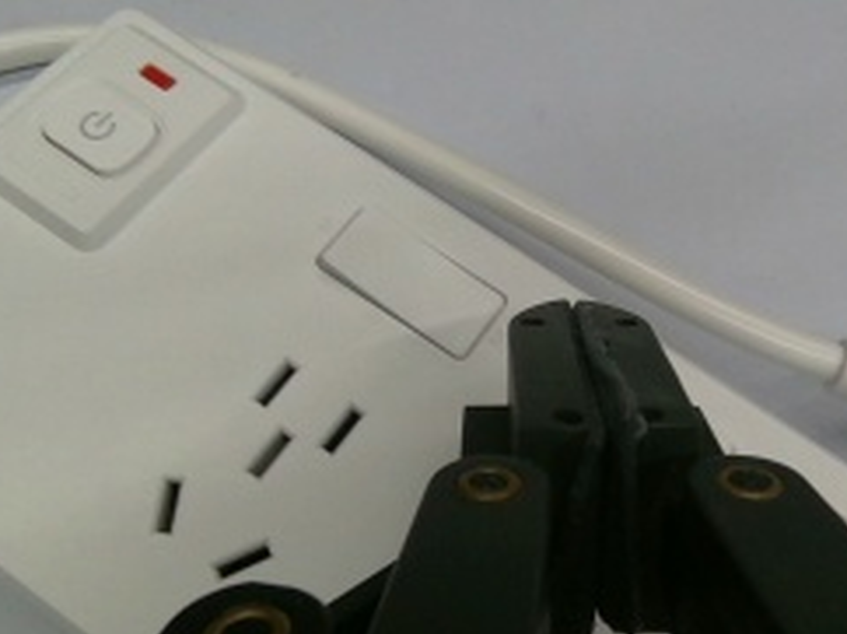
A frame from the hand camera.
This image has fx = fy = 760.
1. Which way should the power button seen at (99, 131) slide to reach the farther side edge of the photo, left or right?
right
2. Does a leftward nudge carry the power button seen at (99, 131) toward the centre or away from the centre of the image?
away from the centre
